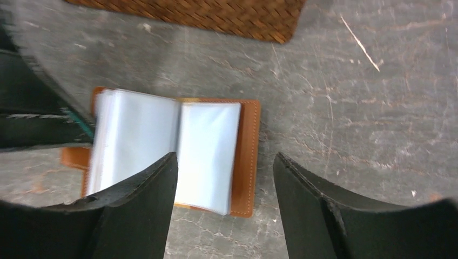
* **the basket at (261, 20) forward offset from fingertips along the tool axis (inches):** 5
